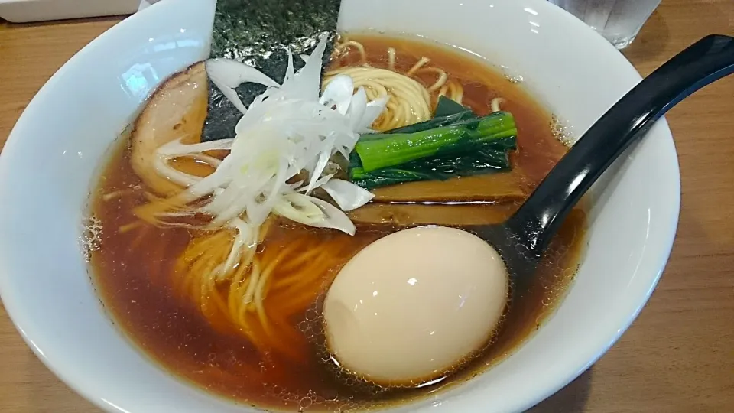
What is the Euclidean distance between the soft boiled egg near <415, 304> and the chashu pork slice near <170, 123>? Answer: The distance is about 12.0 cm.
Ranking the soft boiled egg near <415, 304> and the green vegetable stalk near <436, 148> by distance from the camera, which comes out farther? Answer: The green vegetable stalk sits farther back.
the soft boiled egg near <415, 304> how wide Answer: Just about 4.0 cm.
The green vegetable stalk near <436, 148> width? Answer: The green vegetable stalk near <436, 148>: about 2.5 cm.
